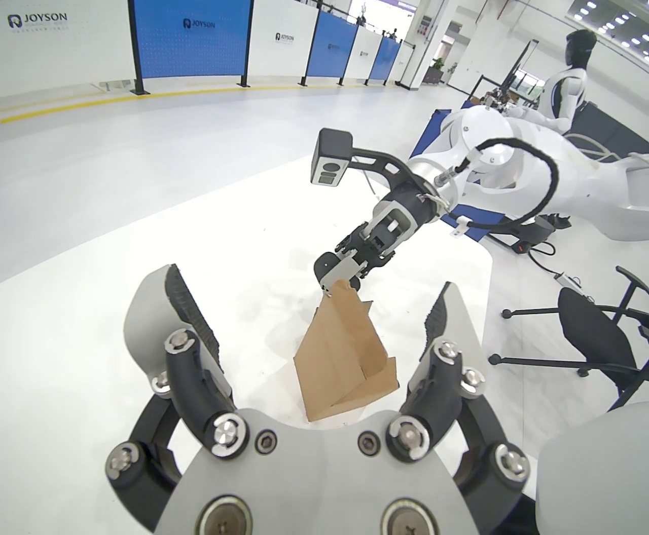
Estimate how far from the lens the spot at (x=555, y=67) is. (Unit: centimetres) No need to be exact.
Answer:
410 centimetres
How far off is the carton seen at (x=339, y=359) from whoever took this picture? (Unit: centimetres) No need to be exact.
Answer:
20 centimetres
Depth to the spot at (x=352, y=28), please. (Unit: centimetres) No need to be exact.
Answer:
378 centimetres
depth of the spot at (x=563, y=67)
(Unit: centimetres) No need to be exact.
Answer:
403 centimetres
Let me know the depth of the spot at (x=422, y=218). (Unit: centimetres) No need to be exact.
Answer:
27 centimetres
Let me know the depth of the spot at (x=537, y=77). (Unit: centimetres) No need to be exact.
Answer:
433 centimetres
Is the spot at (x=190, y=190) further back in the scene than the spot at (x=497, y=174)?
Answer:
yes
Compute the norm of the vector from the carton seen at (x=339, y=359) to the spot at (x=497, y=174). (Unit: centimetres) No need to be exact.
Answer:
29 centimetres
